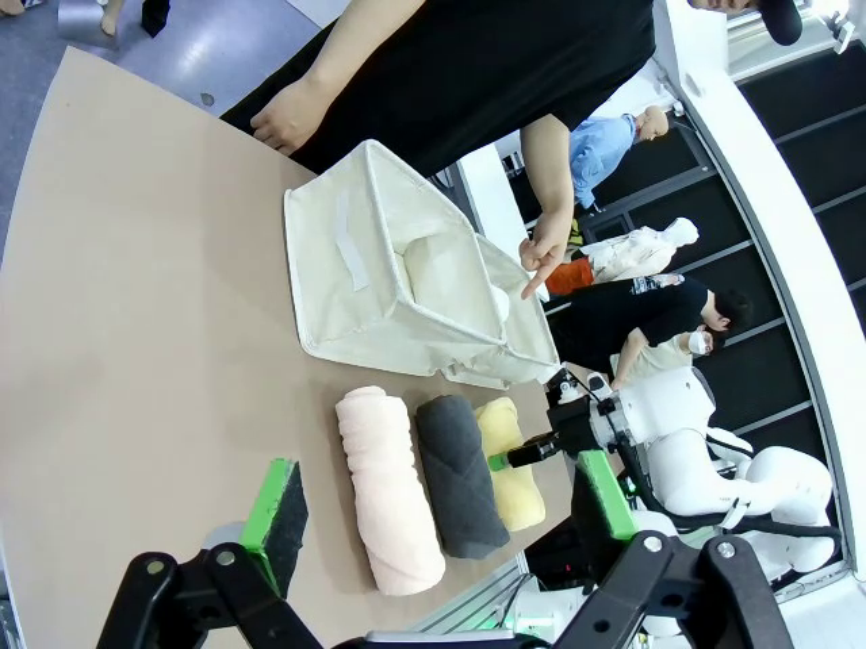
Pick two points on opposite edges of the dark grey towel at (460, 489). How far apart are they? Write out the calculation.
True size ≈ 20.9 cm
Opposite edges: (435, 399), (480, 558)
Size in pixels = √((480 - 435)² + (558 - 399)²) = 165 px
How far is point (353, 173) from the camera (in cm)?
52.8
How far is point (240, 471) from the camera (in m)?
0.379
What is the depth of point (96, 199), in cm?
33.2
